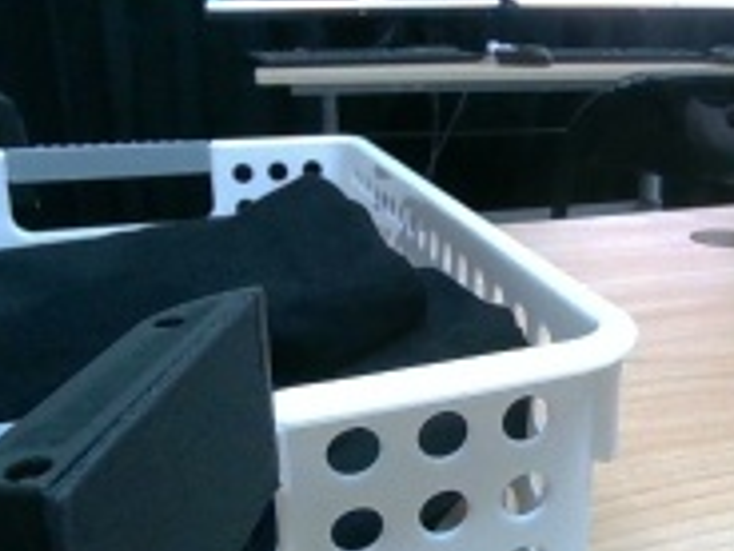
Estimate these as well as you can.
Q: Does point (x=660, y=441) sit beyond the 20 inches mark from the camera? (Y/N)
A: N.
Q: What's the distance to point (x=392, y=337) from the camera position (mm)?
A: Approximately 233 millimetres.
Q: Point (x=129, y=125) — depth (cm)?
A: 189.6 centimetres.
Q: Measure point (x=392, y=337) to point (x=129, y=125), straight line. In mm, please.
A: Somewhere around 1761 millimetres.
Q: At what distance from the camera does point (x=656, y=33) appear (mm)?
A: The camera is 1872 millimetres from point (x=656, y=33).
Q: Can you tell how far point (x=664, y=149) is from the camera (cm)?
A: I'd estimate 101.4 centimetres.
